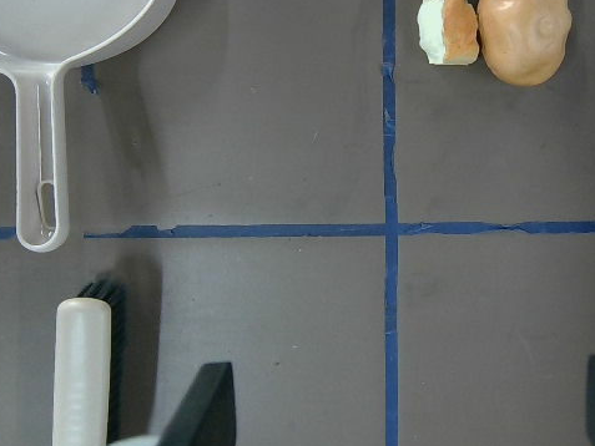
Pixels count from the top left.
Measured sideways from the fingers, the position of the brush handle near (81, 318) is 21.6 cm to the left.
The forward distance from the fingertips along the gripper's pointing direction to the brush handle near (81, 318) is 25.0 cm.
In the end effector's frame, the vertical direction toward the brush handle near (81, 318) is down.
